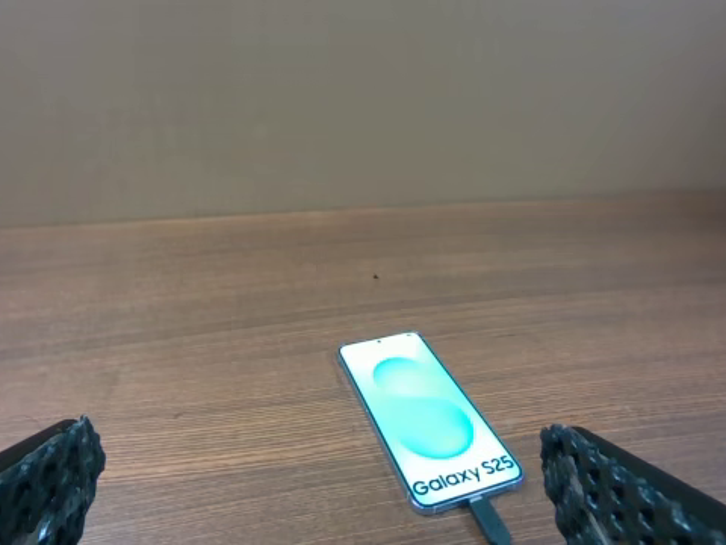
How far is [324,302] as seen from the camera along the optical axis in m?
0.446

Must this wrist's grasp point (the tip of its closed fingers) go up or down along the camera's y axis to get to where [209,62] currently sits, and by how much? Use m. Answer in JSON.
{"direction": "up", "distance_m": 0.260}

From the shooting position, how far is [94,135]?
1.725ft

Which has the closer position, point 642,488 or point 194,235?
point 642,488

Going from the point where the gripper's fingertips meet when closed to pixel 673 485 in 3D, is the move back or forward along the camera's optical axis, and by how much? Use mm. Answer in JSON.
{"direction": "back", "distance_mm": 22}

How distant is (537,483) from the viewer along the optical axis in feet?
0.960

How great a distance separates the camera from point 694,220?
646mm

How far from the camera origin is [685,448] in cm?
32.1

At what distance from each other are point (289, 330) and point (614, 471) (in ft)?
1.119

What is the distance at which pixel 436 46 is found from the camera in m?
0.565

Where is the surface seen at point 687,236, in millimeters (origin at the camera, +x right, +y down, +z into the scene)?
(383, -42, 604)

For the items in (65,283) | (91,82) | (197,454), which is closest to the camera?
(197,454)

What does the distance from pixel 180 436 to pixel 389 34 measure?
1.525 ft

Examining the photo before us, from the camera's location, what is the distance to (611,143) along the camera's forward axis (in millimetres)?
681

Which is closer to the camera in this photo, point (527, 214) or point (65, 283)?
point (65, 283)

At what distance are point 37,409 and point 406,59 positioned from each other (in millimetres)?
498

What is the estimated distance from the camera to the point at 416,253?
21.12 inches

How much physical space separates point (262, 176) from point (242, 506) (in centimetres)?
41.4

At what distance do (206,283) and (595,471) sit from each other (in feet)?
1.392

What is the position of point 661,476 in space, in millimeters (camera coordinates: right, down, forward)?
(45, 31, 76)

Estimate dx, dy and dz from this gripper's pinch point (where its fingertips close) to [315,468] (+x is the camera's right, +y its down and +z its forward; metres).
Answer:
(-0.021, 0.083, 0.196)

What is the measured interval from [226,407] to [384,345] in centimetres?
12.7

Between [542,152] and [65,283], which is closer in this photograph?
[65,283]

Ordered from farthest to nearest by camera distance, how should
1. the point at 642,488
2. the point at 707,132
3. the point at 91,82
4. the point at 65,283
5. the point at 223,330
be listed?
the point at 707,132, the point at 91,82, the point at 65,283, the point at 223,330, the point at 642,488

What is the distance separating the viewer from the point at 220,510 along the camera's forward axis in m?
0.263

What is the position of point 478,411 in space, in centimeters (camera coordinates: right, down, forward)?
(7.5, 9.1, 32.7)

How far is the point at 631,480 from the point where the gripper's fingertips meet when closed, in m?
0.052
